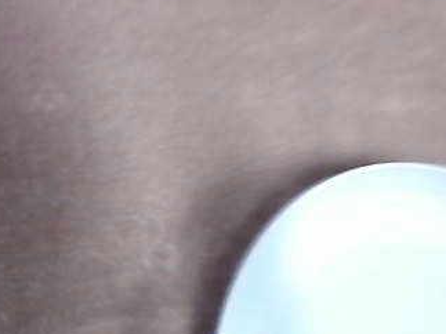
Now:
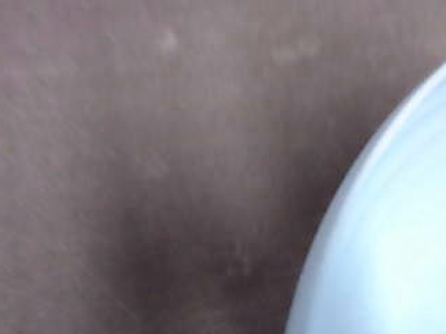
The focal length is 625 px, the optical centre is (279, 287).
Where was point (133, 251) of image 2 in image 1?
[7, 220]
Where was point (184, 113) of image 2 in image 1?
[95, 29]
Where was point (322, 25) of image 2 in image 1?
out of view
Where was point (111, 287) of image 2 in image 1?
out of view
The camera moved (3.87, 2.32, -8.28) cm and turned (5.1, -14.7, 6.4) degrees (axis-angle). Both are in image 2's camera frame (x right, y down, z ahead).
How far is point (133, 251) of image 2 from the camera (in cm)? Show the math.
Match in image 1: (7, 220)
Lens distortion: small
Corrected for the turn = (7, 220) rotated by (-5.1, 14.7, -6.4) degrees = (180, 299)
Shift in y = 299 − 251 = 48 px
Pixels from centre = 299 − 287 = 12 px
Depth = (focal length × move down − pixels from centre × move ahead) / shift = (625 × 2.32 − 12 × (-8.28)) / 48 = (1450 − (-99.36)) / 48 = 1549.36 / 48 = 32.3 cm
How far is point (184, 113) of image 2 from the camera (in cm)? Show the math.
Match in image 1: (95, 29)
Lens distortion: small
Corrected for the turn = (95, 29) rotated by (-5.1, 14.7, -6.4) degrees = (241, 114)
Shift in x = 241 − 184 = 57 px
Pixels from centre = 241 − 279 = -38 px
Depth = (focal length × move right − pixels from centre × move ahead) / shift = (625 × 3.87 − (-38) × (-8.28)) / 57 = (2418.75 − 314.64) / 57 = 2104.11 / 57 = 36.9 cm
